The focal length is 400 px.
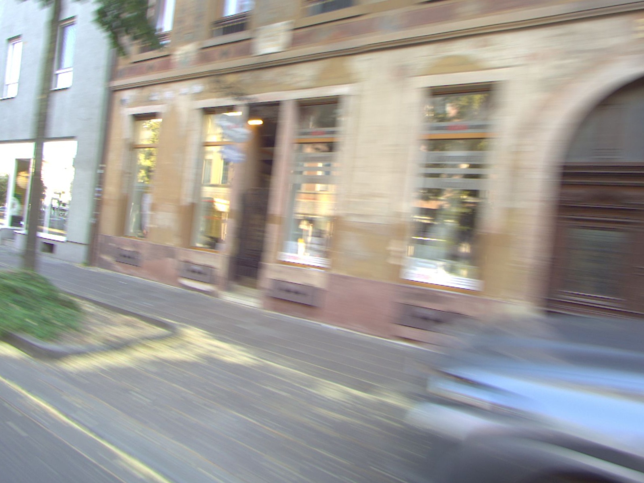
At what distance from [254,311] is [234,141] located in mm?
2965

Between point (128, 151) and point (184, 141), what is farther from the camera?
point (128, 151)

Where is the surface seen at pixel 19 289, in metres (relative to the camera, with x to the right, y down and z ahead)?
(-3.90, 0.60, 5.12)

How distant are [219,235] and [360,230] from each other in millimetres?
3498

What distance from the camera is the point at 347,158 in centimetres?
672

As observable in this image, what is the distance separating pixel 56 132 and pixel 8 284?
8.10 metres

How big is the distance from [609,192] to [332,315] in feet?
13.8

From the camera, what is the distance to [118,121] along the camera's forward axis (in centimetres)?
1021

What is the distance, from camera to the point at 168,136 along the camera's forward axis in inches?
361

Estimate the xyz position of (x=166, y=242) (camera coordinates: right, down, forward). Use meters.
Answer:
(-3.50, 0.02, 8.94)

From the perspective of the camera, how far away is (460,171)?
5.97m

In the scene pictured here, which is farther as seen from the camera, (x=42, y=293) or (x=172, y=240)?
(x=172, y=240)

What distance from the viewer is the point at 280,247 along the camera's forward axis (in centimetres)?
744

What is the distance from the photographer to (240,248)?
827cm

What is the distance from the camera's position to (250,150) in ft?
27.2

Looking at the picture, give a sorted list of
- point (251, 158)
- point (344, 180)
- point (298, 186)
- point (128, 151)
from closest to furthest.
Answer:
point (344, 180) → point (298, 186) → point (251, 158) → point (128, 151)

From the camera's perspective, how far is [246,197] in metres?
8.18

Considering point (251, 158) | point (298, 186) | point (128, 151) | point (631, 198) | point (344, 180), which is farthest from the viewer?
point (128, 151)

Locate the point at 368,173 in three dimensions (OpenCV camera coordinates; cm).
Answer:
(75, -107, 651)

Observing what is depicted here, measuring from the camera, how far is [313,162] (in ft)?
23.9

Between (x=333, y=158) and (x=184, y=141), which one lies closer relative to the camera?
(x=333, y=158)

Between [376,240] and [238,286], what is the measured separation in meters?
3.31

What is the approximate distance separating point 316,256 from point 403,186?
2112mm
